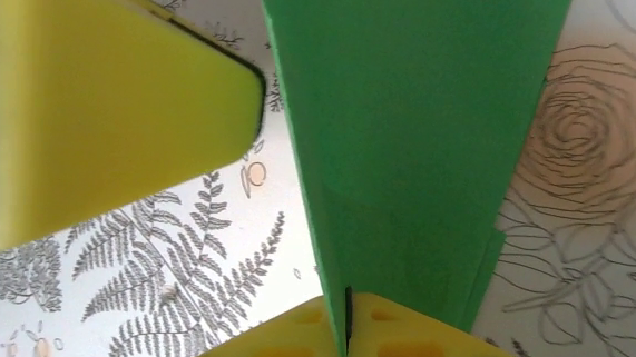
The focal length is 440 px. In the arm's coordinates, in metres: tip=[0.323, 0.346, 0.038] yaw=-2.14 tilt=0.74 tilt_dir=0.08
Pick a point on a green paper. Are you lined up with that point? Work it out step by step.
Green paper: at (418, 0)
Spot straight below the gripper: (378, 301)
Gap right in the picture ≈ 0.014 m
Gap up in the picture ≈ 0.075 m
Picture right, in the arm's axes = (cos(yaw), sin(yaw)) = (cos(-2.14), sin(-2.14)) = (-0.539, -0.842)
Picture up, in the arm's axes = (-sin(yaw), cos(yaw)) = (0.842, -0.539)
Move = gap right × picture right + gap up × picture up = 0.014 × (-0.539, -0.842) + 0.075 × (0.842, -0.539) = (0.056, -0.052) m
Goal = tip + move = (0.323, 0.346) + (0.056, -0.052) = (0.379, 0.294) m
Distance to move = √(0.056² + (-0.052)²) = 0.076 m
Lined up (within 0.02 m)? 0.076 ≥ 0.02, so no
